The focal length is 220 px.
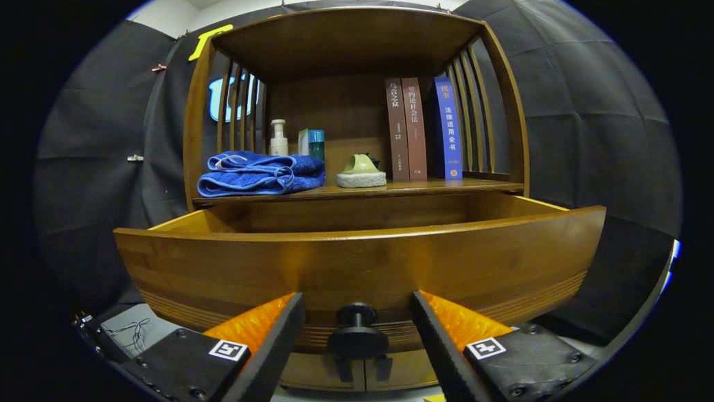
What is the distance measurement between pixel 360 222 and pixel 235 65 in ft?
1.740

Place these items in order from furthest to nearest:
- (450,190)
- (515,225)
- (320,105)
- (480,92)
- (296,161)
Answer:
(320,105)
(480,92)
(296,161)
(450,190)
(515,225)

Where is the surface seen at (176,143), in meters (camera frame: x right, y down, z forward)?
(-0.990, -0.365, 0.892)

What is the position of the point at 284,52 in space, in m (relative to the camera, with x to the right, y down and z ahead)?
(-0.173, -0.404, 0.399)

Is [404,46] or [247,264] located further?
[404,46]

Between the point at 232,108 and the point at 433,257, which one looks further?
the point at 232,108

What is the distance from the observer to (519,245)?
13.5 cm

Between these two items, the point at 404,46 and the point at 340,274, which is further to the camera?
the point at 404,46

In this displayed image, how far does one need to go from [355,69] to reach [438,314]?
0.678m

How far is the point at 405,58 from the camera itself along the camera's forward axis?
1.527 ft

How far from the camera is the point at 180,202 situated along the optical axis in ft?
3.184

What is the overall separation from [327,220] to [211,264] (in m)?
0.302

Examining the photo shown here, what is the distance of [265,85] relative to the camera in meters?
0.563

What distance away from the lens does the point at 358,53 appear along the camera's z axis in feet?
1.455

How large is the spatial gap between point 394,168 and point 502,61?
1.127 ft

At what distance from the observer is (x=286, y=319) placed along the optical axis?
0.104 metres

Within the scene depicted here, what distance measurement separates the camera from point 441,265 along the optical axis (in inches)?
5.36

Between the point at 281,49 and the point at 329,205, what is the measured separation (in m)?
0.432

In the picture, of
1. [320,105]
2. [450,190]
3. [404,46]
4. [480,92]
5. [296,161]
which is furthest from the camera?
[320,105]

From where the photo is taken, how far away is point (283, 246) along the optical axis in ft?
0.436

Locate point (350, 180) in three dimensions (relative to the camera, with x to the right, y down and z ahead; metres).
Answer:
(-0.010, -0.035, 0.335)

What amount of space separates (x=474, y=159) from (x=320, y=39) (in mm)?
464

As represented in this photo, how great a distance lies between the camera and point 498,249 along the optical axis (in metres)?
0.135
